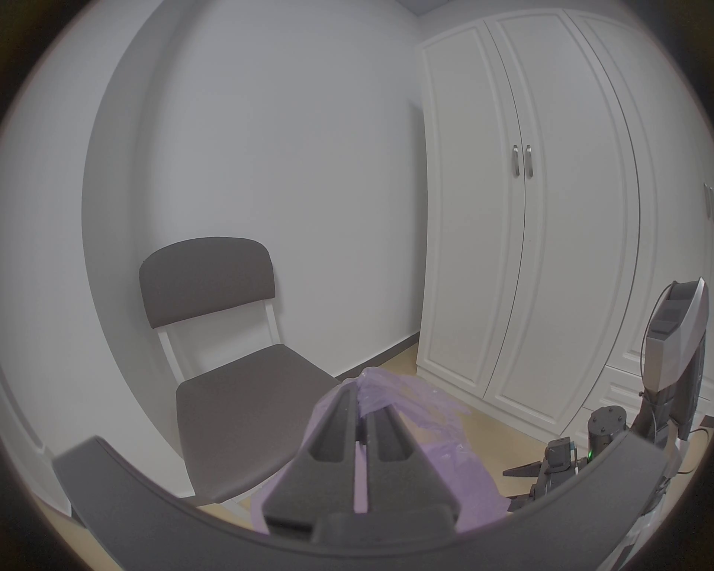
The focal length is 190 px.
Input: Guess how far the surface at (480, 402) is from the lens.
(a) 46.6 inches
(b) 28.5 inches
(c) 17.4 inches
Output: b
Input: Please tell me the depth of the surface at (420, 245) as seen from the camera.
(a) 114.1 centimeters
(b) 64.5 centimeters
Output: a
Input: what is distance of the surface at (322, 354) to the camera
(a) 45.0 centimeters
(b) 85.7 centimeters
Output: b
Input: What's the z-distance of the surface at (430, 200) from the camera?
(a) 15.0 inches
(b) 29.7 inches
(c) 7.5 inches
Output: b
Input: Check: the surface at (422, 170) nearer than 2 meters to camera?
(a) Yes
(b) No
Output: a
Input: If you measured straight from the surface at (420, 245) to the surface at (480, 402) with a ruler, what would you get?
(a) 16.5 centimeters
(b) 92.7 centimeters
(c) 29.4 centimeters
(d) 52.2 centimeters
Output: b
